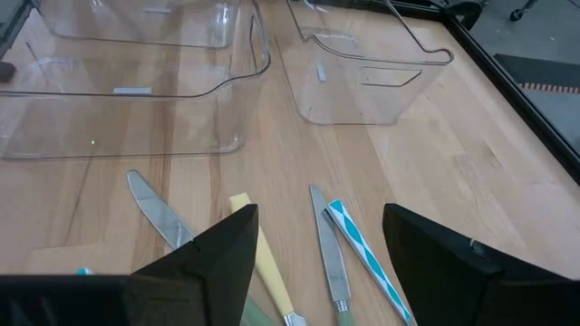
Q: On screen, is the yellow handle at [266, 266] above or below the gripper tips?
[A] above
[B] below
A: [B] below
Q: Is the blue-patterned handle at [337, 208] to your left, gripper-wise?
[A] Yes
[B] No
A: [B] No
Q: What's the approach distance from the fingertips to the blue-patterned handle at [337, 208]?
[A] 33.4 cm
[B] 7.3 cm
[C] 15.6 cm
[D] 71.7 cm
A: [C] 15.6 cm
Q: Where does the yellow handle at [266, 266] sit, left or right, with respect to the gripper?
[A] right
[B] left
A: [B] left
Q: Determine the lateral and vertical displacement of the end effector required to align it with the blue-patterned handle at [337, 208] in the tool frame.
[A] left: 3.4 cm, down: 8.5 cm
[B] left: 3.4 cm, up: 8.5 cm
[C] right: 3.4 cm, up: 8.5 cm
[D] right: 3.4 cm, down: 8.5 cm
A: [D] right: 3.4 cm, down: 8.5 cm
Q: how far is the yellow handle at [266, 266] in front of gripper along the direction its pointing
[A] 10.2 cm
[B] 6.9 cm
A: [A] 10.2 cm
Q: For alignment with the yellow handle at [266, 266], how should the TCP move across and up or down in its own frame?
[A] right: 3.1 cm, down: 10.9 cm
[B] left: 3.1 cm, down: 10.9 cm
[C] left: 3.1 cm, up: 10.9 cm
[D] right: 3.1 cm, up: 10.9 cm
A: [B] left: 3.1 cm, down: 10.9 cm
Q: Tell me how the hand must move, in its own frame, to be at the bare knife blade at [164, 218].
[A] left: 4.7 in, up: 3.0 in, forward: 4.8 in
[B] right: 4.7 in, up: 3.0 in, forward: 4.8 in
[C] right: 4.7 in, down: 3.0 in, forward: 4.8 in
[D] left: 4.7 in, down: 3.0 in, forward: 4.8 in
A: [D] left: 4.7 in, down: 3.0 in, forward: 4.8 in
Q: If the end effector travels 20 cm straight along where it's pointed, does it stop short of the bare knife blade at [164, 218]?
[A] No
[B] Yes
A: [A] No
